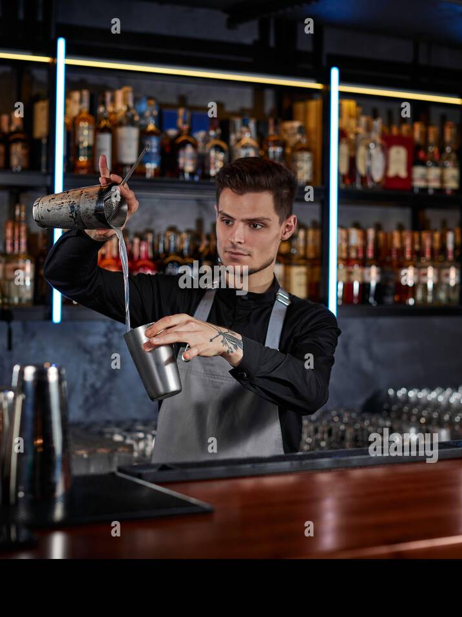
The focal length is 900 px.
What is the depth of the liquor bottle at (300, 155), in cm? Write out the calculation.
Edge pixels: (300, 124), (302, 186)
True span: about 24.1 cm
Span in the image = sqrt((302 - 300)^2 + (186 - 124)^2) = 62 px
Depth = focal length * true span / span in the image = 900 * 24.1 / 62 = 349.8 cm
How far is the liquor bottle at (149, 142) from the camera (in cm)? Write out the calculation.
Edge pixels: (150, 97), (150, 177)
True span: about 29.6 cm
Span in the image = 177 - 97 = 80 px
Depth = focal length * true span / span in the image = 900 * 29.6 / 80 = 333.0 cm
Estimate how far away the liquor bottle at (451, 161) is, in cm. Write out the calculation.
Edge pixels: (448, 121), (451, 193)
True span: about 31.4 cm
Span in the image = sqrt((451 - 448)^2 + (193 - 121)^2) = 72 px
Depth = focal length * true span / span in the image = 900 * 31.4 / 72 = 392.5 cm
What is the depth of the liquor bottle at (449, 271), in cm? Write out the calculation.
Edge pixels: (452, 229), (447, 304)
True span: about 32.2 cm
Span in the image = sqrt((452 - 447)^2 + (304 - 229)^2) = 75 px
Depth = focal length * true span / span in the image = 900 * 32.2 / 75 = 386.4 cm
